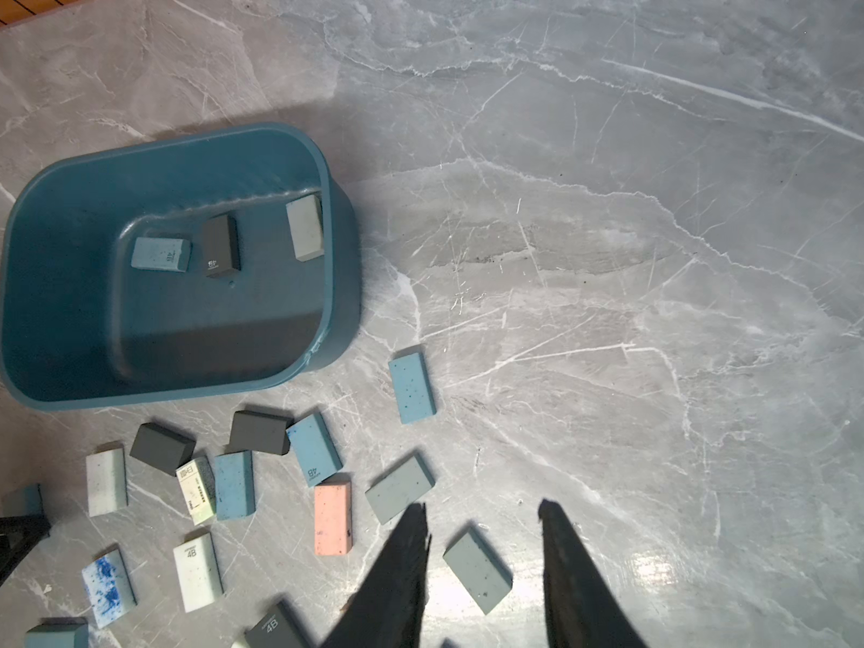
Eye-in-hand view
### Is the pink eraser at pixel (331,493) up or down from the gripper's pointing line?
down

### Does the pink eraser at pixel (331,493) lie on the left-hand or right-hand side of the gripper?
left

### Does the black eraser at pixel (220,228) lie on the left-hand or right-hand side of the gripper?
left

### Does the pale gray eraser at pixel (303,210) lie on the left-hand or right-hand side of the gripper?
left

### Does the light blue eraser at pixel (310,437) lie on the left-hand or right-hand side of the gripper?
left

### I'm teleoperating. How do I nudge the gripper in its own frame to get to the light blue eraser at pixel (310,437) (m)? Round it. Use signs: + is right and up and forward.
(-0.13, -0.11, 0.14)

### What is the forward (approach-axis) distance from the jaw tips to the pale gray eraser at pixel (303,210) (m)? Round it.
0.23

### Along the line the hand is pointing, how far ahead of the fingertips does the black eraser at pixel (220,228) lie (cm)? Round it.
23

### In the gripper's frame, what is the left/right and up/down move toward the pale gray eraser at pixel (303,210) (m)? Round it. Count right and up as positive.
(-0.15, 0.03)

